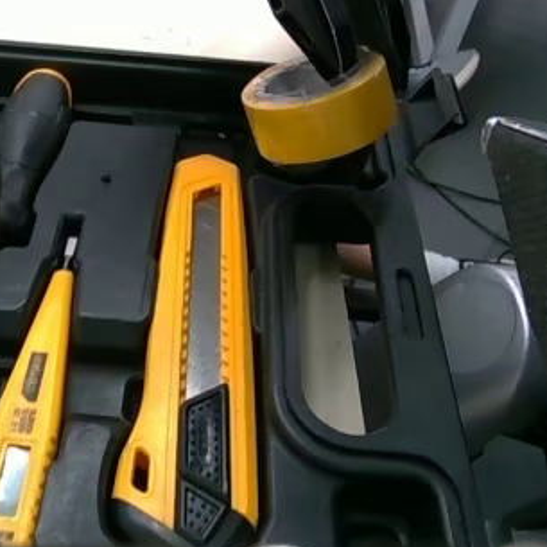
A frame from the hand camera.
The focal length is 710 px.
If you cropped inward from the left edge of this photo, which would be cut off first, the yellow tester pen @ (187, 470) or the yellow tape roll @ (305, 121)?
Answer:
The yellow tester pen.
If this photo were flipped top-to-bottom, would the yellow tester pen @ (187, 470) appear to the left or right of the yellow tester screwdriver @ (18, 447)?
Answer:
Right.
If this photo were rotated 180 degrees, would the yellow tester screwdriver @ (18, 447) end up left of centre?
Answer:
No.
